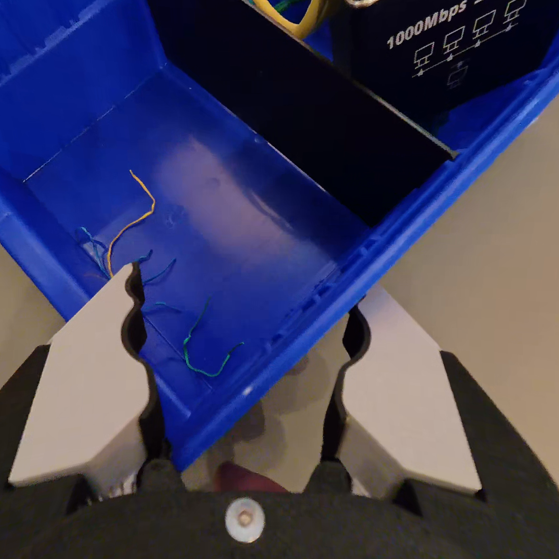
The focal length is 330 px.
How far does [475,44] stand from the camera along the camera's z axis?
0.458ft

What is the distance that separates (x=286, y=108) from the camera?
165 mm

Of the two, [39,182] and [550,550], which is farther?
[39,182]

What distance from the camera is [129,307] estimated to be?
9.6cm

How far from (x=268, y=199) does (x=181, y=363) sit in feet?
0.36

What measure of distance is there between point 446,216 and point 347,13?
5.06 inches

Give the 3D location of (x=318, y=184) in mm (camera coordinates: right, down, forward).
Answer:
(21, -56, 204)

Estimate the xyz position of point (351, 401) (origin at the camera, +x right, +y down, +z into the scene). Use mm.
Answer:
(16, 28, 74)

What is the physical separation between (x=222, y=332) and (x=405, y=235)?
0.369ft

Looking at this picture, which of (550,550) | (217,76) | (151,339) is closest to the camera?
(550,550)

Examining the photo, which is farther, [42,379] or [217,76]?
[217,76]

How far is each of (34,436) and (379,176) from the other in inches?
5.97

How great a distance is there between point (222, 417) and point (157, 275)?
116 mm

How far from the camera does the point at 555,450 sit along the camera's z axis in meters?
0.17

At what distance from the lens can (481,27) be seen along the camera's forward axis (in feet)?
0.44

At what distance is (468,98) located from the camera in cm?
15.9

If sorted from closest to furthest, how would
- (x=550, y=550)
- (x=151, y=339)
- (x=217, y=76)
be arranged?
1. (x=550, y=550)
2. (x=151, y=339)
3. (x=217, y=76)

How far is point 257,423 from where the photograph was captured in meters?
0.17

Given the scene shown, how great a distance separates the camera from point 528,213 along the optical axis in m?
0.21

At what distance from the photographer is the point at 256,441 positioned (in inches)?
6.57

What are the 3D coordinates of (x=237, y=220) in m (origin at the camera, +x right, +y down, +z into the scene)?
(-0.027, -0.034, 0.196)

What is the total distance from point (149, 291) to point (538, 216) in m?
0.23

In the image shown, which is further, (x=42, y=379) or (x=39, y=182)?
(x=39, y=182)
